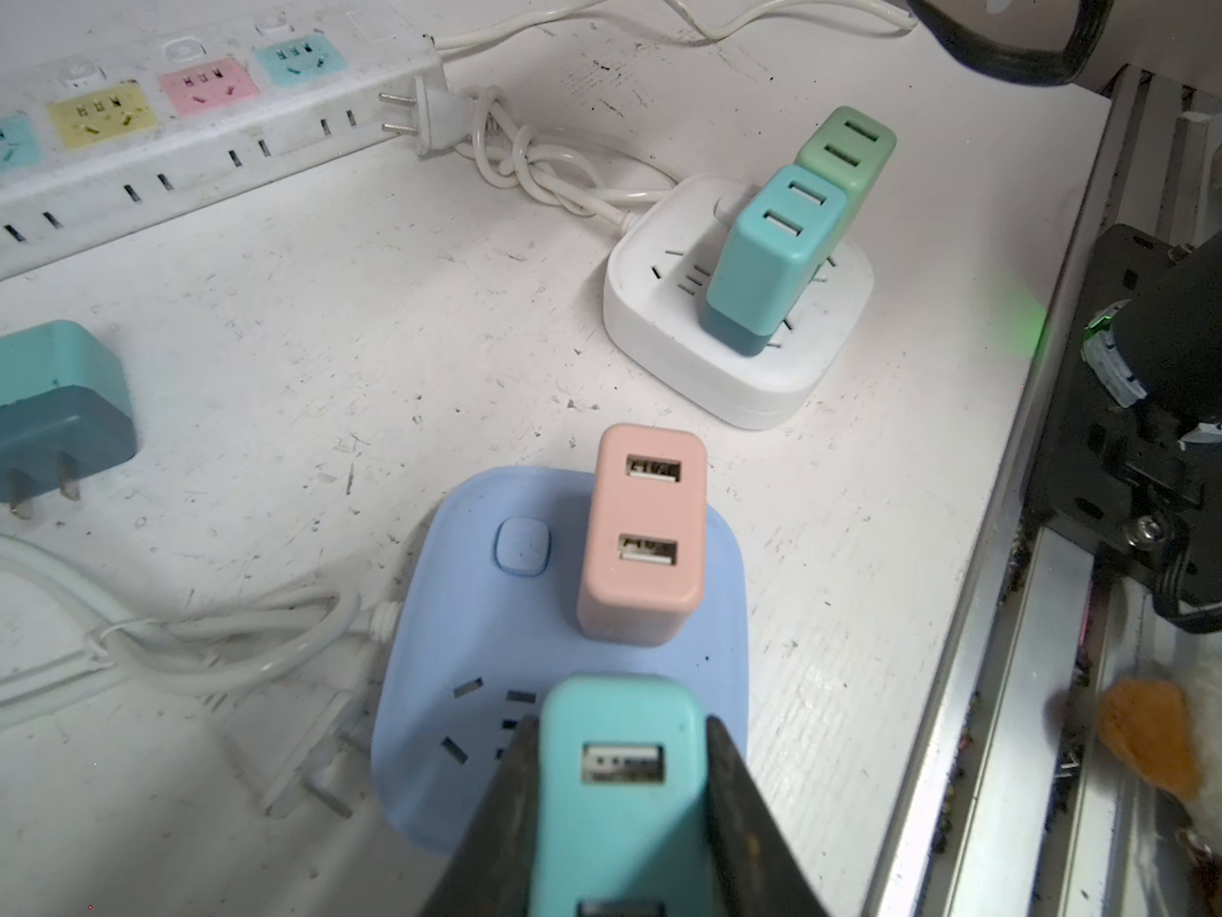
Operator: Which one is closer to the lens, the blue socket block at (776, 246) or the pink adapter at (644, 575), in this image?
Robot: The pink adapter.
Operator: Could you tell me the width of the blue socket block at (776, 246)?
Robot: 1.1 inches.
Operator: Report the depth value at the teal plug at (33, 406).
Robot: 6.4 inches.
